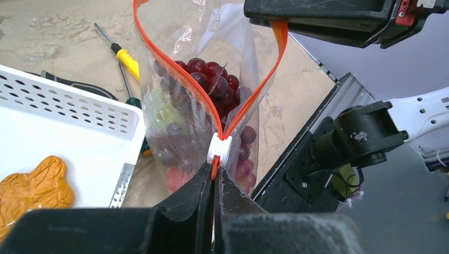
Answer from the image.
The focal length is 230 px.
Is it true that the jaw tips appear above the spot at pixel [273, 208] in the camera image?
Yes.
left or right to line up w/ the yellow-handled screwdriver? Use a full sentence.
The yellow-handled screwdriver lies to the gripper's left.
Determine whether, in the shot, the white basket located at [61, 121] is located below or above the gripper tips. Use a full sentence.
The white basket located at [61, 121] appears above the gripper tips in the shot.
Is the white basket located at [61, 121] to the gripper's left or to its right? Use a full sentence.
Relative to the gripper, the white basket is on the left.
